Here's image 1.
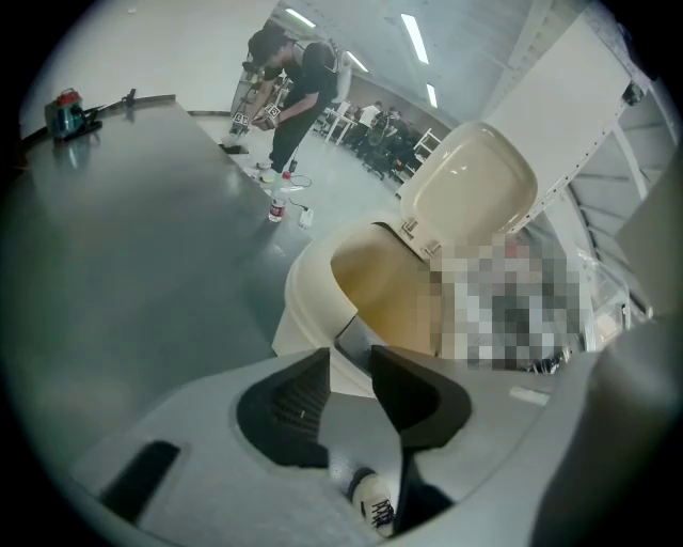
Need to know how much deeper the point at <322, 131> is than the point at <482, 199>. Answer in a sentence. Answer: Relative to the camera, the point at <322, 131> is deeper than the point at <482, 199> by 3.300 m.
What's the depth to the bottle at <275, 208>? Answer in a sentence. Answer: The depth of the bottle at <275, 208> is 0.608 m.
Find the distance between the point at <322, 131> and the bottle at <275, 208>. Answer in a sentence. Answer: The distance of the point at <322, 131> from the bottle at <275, 208> is about 4.568 m.
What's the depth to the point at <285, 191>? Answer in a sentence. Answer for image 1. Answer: The scene depth at the point at <285, 191> is 0.572 m.
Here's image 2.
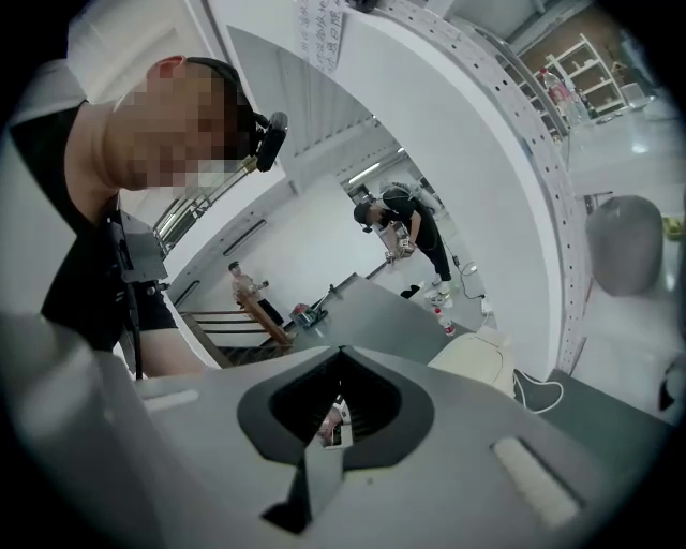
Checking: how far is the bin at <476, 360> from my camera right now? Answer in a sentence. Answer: The bin at <476, 360> sits 0.335 m from the camera.
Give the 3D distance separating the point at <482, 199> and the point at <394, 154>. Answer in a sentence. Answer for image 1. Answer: The real-world distance between the point at <482, 199> and the point at <394, 154> is approximately 4.662 m.
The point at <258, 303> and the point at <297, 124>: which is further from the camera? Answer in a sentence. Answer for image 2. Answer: Of the two, the point at <258, 303> and the point at <297, 124>, the farther is the point at <258, 303>.
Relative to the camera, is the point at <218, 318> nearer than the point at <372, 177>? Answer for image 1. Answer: Yes
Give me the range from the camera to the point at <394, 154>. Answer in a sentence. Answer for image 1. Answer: The z-distance from the camera to the point at <394, 154> is 3.638 m.
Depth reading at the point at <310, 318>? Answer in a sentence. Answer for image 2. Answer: The depth of the point at <310, 318> is 3.015 m.
